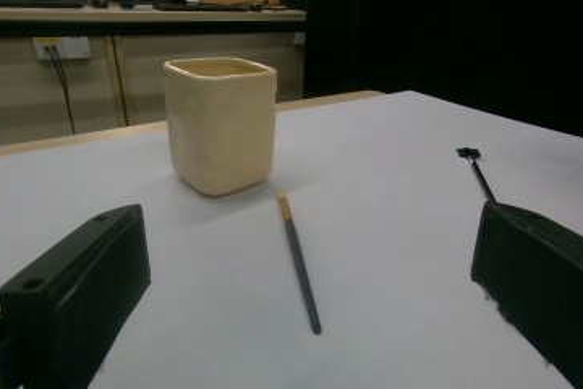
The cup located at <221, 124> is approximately 98 millimeters in width.
